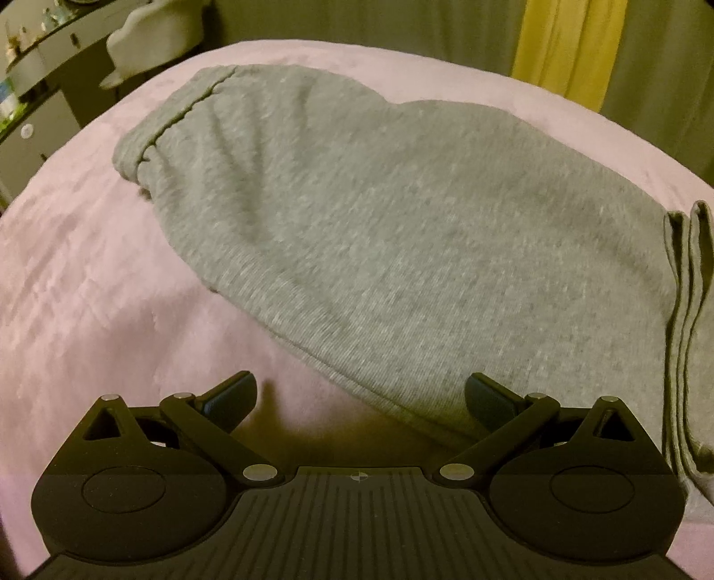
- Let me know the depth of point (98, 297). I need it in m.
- 0.164 meters
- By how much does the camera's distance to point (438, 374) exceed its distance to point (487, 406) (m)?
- 0.036 meters
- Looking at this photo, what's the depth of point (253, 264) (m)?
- 0.149 meters
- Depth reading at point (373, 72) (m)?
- 0.351 meters
